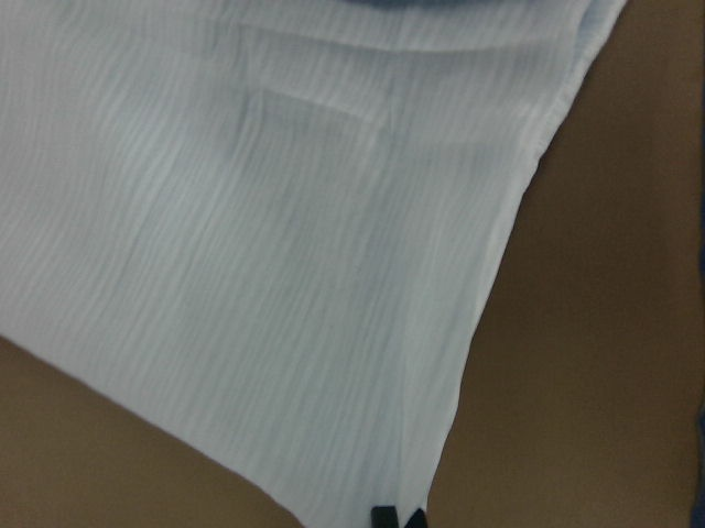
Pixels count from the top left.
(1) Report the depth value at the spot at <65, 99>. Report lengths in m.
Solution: approx. 0.25m
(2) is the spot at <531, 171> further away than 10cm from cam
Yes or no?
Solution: yes
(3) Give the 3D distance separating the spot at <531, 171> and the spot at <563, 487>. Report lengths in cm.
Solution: approx. 14cm
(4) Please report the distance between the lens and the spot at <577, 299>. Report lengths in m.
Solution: approx. 0.21m
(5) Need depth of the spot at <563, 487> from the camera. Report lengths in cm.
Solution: approx. 22cm
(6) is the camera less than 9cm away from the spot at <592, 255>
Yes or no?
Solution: no
